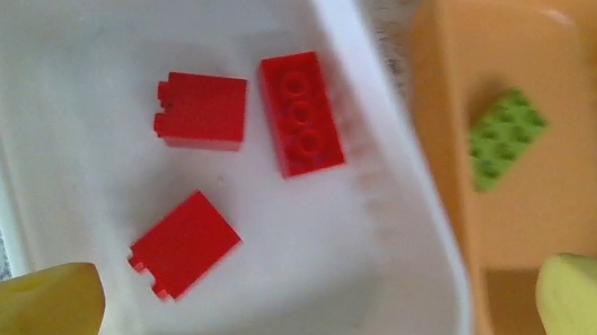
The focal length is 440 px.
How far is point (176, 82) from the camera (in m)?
0.21
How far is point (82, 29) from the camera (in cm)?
23.0
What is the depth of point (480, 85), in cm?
28.8
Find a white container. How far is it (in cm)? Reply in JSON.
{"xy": [341, 293], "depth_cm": 23.7}
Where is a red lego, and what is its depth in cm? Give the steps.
Location: (187, 243)
Edges: (153, 273), (219, 214)
Size in the image = √((219 − 153)² + (273 − 214)²) = 89 px
Actual size ≈ 3.7 cm
Depth = focal length × actual size / size in the image = 440 × 3.7 / 89 = 18.3 cm
